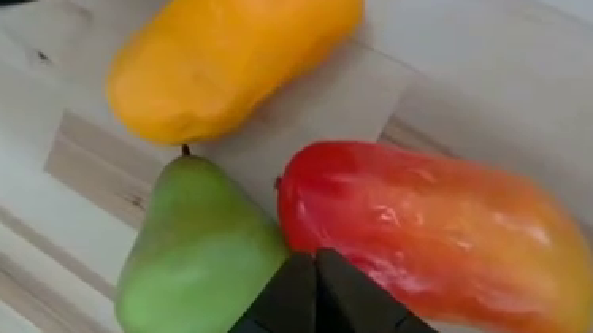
pixel 241,95 range from camera	7.7 inches.
estimated depth of pixel 146,181	10.2 inches.
pixel 459,100 camera depth	8.6 inches.
true distance pixel 590,271 to pixel 179,224	5.7 inches.
pixel 590,271 camera range	7.0 inches.
